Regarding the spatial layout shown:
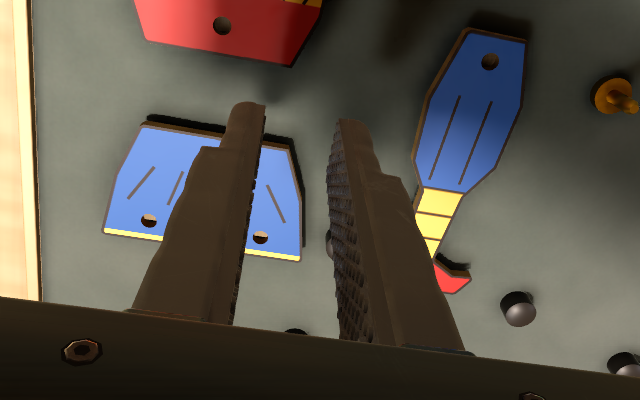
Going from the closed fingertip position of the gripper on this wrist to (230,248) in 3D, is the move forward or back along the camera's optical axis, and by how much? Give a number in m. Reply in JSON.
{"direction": "back", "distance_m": 0.091}

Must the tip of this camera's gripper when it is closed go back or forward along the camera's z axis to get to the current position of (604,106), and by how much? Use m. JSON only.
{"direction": "forward", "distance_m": 0.044}

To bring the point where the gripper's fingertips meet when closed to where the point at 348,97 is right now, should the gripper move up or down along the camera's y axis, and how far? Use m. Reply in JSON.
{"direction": "up", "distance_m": 0.024}

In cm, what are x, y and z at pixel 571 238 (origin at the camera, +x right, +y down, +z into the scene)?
(12.7, 1.9, 28.9)

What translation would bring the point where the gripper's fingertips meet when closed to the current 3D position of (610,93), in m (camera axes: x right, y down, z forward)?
(0.133, -0.025, 0.040)

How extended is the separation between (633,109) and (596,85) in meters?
0.02

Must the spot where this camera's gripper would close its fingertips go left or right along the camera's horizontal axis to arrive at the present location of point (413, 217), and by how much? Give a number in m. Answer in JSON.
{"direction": "right", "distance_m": 0.032}

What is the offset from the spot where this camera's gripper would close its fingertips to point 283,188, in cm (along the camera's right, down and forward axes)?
(-0.8, 1.6, 5.3)

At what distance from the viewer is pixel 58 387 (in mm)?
64

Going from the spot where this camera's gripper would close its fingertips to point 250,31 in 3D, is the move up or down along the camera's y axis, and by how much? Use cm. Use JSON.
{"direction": "up", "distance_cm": 4.6}

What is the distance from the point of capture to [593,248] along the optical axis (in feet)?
0.96

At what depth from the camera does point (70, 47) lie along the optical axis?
24.0 centimetres

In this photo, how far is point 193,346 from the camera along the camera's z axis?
7.4 cm

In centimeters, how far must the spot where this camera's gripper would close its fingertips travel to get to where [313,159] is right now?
5.9

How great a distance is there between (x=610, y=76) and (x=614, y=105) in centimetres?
1.4

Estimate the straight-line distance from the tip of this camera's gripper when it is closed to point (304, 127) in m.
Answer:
0.05

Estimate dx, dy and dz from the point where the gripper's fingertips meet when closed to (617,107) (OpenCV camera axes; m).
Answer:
(0.134, -0.018, 0.035)

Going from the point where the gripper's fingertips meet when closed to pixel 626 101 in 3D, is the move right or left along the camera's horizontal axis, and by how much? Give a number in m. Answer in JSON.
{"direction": "right", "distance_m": 0.134}

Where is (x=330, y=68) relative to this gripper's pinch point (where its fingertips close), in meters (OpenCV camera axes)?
(0.013, -0.036, 0.040)
